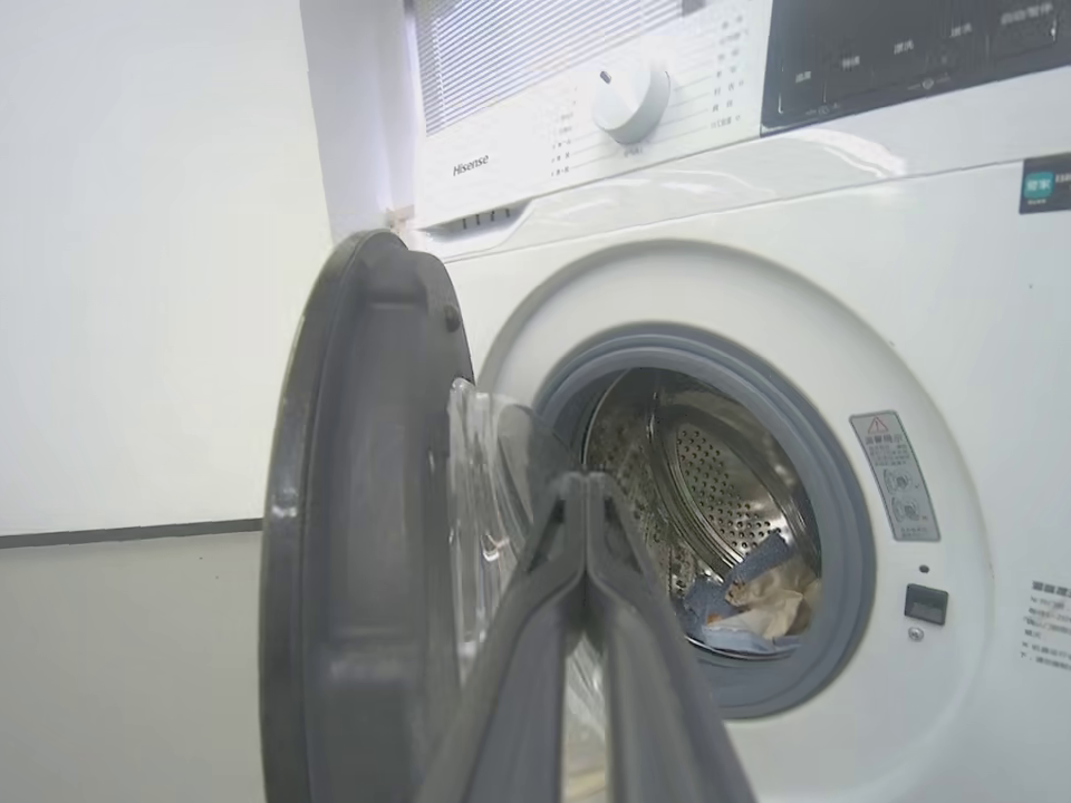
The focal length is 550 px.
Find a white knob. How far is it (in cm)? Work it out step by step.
Pixel: (630, 102)
Edge pixels: (596, 97), (665, 108)
Size in pixels = sqrt((665 - 596)^2 + (108 - 97)^2) = 70 px
Real size: about 4.9 cm
Depth = focal length * real size / size in pixels = 550 * 4.9 / 70 = 38.5 cm
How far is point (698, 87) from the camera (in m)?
0.34
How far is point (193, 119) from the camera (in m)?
1.46
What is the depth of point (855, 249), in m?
0.30
